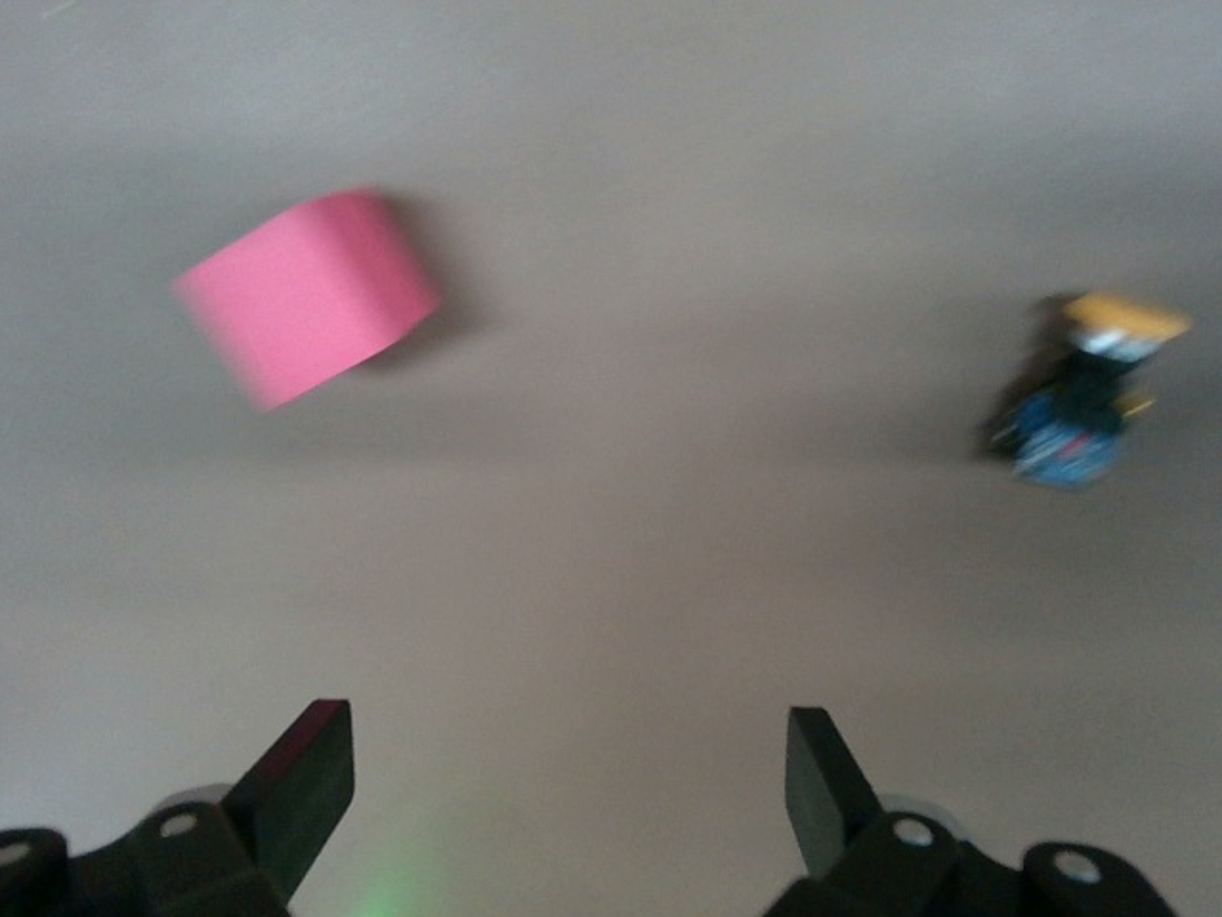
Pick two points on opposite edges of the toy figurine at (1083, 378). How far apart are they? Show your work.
Actual span ≈ 8.5 cm
Edges: (1034, 482), (1122, 297)
Apparent span = √((1122 - 1034)² + (482 - 297)²) = 205 px
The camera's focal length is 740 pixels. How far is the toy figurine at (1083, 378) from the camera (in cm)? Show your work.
Depth = focal length · actual span / apparent span = 740 · 8.5 / 205 = 30.7 cm
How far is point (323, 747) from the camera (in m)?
0.137
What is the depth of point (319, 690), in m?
0.438
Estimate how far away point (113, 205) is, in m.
0.322
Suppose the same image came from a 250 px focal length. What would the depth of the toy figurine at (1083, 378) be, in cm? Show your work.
Depth = focal length · actual span / apparent span = 250 · 8.5 / 205 = 10.4 cm
